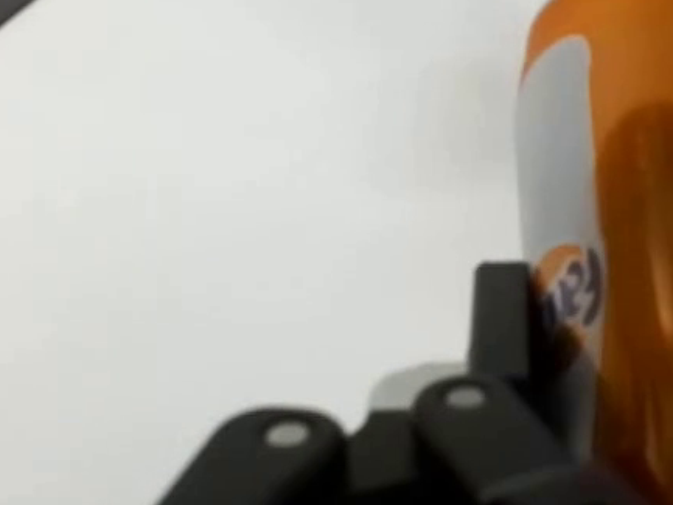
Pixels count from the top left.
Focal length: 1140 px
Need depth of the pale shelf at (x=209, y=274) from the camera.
9.8 in.
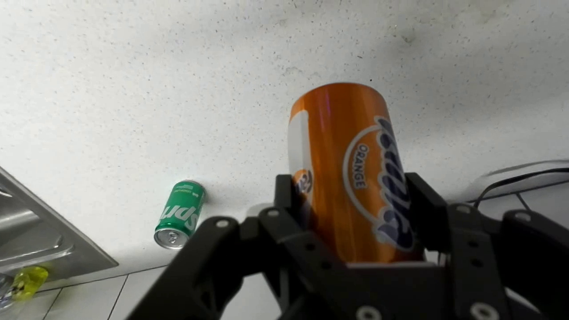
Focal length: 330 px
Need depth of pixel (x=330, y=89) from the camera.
6.5 in.
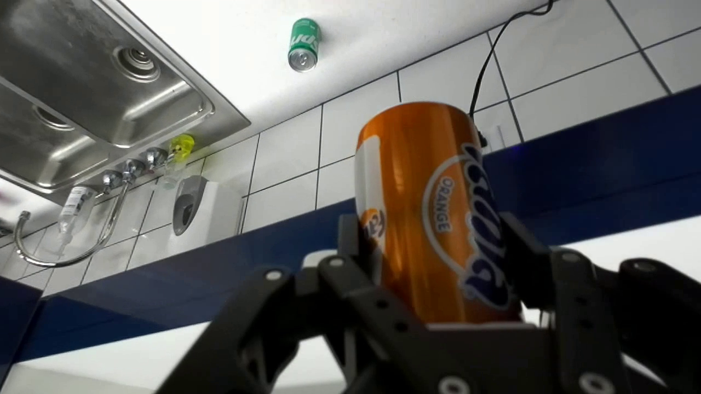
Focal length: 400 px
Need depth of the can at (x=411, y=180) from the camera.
5.7 in.
